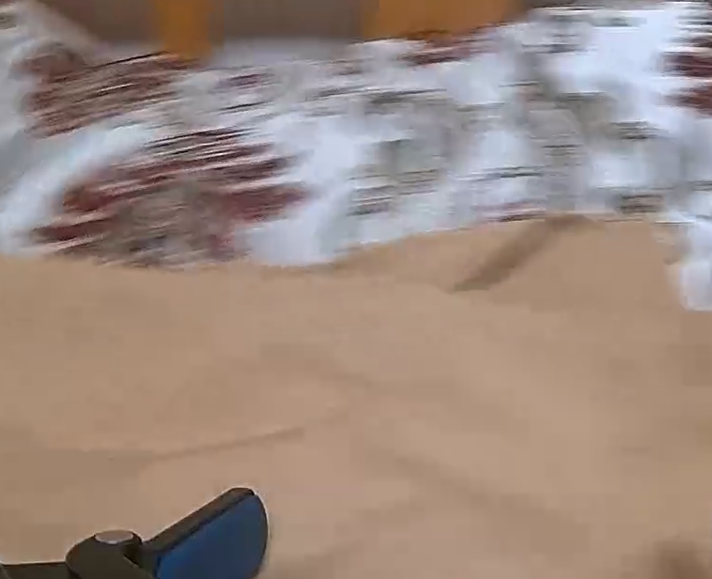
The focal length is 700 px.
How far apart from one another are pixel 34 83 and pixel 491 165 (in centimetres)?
39.3

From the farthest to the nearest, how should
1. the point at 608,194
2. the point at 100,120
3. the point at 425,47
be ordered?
the point at 425,47 > the point at 100,120 > the point at 608,194

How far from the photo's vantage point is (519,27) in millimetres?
516

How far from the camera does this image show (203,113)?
0.497 metres

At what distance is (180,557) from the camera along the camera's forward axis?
0.327ft

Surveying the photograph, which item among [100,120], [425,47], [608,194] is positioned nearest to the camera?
[608,194]

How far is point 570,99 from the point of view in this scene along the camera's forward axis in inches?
16.03

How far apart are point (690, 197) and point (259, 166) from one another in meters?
0.233

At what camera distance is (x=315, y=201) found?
1.217 feet

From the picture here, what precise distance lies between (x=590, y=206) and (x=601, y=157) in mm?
37

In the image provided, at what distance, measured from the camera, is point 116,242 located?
36.8cm

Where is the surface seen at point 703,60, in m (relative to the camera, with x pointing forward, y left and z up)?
(0.377, -0.207, 0.145)

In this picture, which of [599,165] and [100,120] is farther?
[100,120]

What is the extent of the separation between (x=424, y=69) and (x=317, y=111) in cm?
9.2

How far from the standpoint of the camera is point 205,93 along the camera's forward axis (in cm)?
52.0

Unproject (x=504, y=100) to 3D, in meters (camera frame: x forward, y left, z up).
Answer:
(0.432, -0.092, 0.122)

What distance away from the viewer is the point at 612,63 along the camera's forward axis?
1.348ft

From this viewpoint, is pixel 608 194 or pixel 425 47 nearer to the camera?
pixel 608 194

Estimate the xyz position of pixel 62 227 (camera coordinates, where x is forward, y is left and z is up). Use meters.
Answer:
(0.380, 0.171, 0.036)

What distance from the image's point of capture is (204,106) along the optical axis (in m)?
0.503

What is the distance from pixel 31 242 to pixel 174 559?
12.63 inches

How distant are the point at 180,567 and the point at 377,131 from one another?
347mm
